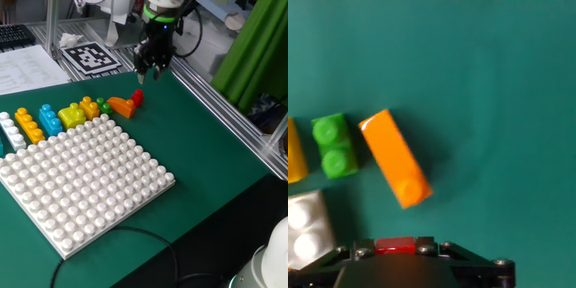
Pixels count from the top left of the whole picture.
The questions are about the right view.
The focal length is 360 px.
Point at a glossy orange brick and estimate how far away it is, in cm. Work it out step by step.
Position in the image: (395, 157)
Edges: (371, 116), (419, 202)
Size in pixels = √((419 − 371)² + (202 − 116)²) = 98 px
True size ≈ 9.9 cm
Distance = focal length × true size ÷ size in pixels = 360 × 9.9 ÷ 98 = 36.4 cm
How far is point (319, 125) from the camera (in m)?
0.347
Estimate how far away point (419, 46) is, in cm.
37.5
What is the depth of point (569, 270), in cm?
39.9
